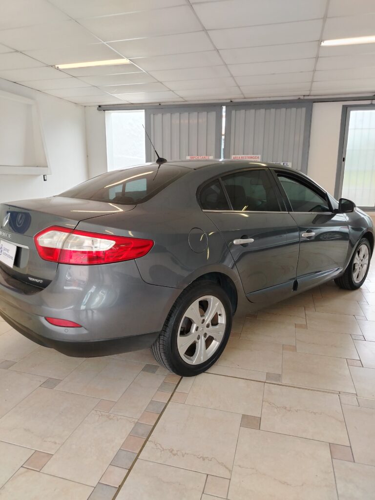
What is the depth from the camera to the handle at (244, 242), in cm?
245.5
